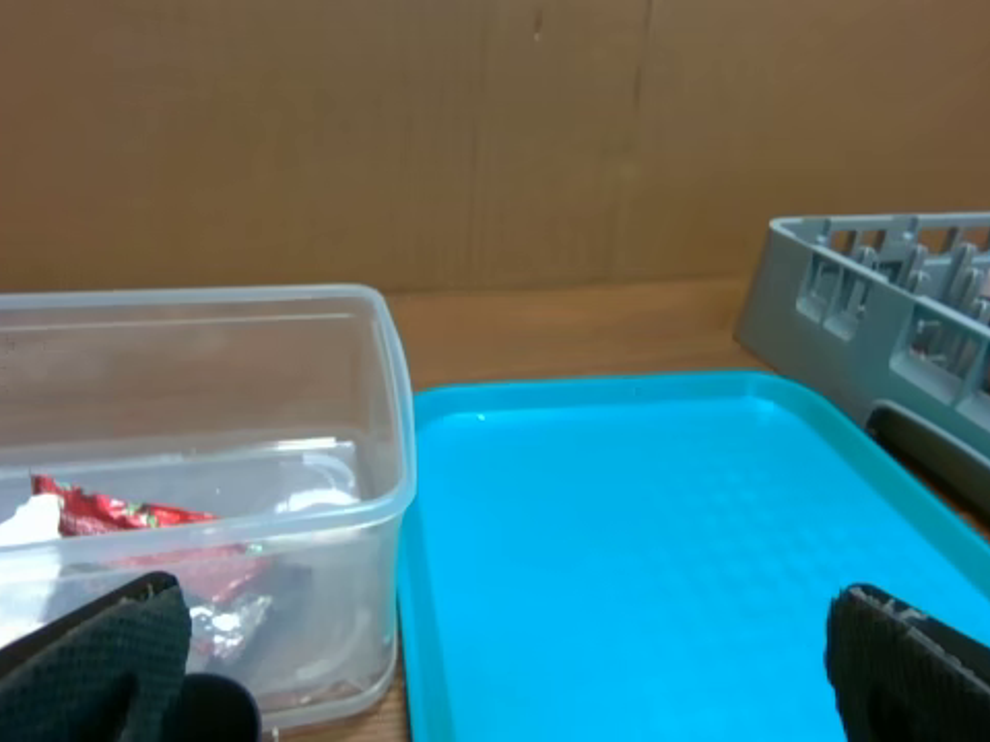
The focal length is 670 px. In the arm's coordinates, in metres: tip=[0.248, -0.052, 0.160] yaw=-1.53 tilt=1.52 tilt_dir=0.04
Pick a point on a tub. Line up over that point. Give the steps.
Tub: at (118, 475)
Going straight down, the gripper lands: below the picture
Gap right in the picture ≈ -0.205 m
Gap up in the picture ≈ 0.226 m
Picture right, in the arm's axes = (cos(yaw), sin(yaw)) = (cos(-1.53), sin(-1.53)) = (0.041, -0.999)
Picture up, in the arm's axes = (-sin(yaw), cos(yaw)) = (0.999, 0.041)
Move = gap right * picture right + gap up * picture up = -0.205 * (0.041, -0.999) + 0.226 * (0.999, 0.041) = (0.217, 0.214) m
Goal = tip + move = (0.248, -0.052) + (0.217, 0.214) = (0.465, 0.162) m
Distance to move = sqrt(0.217^2 + 0.214^2) = 0.305 m
Lined up to begin with (within 0.02 m)? 0.305 >= 0.02, so no
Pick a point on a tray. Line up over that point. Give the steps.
Tray: at (675, 538)
Going straight down, the gripper lands: below the picture
Gap right in the picture ≈ 0.099 m
Gap up in the picture ≈ 0.201 m
Picture right, in the arm's axes = (cos(yaw), sin(yaw)) = (cos(-1.53), sin(-1.53)) = (0.041, -0.999)
Picture up, in the arm's axes = (-sin(yaw), cos(yaw)) = (0.999, 0.041)
Move = gap right * picture right + gap up * picture up = 0.099 * (0.041, -0.999) + 0.201 * (0.999, 0.041) = (0.205, -0.091) m
Goal = tip + move = (0.248, -0.052) + (0.205, -0.091) = (0.453, -0.143) m
Distance to move = sqrt(0.205^2 + (-0.091)^2) = 0.224 m
Lined up to begin with (within 0.02 m)? 0.224 >= 0.02, so no
